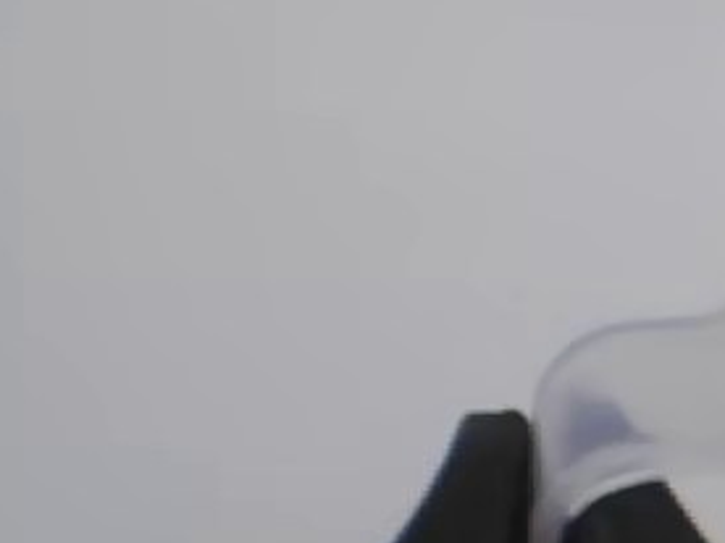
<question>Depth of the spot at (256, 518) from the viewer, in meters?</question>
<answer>0.492 m or so.</answer>
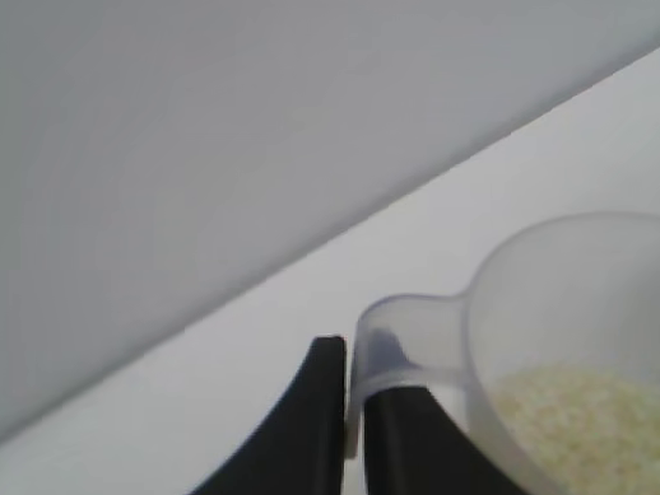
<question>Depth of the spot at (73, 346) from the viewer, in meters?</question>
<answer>0.379 m or so.</answer>
